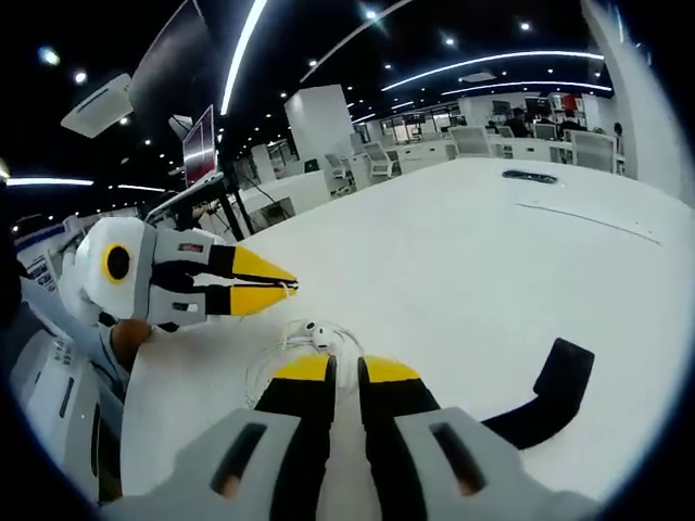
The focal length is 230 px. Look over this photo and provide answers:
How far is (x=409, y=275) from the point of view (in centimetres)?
21.1

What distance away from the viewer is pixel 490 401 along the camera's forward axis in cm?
8.7

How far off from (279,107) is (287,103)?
0.491 metres

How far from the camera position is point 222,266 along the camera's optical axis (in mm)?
149

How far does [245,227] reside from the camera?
5.156 feet

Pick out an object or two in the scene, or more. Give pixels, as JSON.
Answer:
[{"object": "black Velcro strap", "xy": [551, 393]}, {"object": "earbud", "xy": [317, 332]}]

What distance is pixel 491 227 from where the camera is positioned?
24.8cm

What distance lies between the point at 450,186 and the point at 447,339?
1.428ft

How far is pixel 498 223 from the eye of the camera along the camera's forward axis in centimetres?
25.2

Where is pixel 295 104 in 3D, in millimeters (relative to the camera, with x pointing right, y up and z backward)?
(-1055, 3217, -3932)

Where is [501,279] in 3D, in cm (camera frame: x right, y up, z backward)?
(13.2, -1.8, -16.4)

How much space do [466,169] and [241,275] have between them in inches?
27.97

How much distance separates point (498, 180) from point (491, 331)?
465 millimetres

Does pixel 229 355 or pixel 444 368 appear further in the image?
pixel 229 355

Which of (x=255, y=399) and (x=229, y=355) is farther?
(x=229, y=355)

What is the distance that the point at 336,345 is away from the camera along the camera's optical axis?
15.2 cm

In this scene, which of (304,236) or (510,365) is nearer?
(510,365)

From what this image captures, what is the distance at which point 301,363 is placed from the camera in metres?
0.102
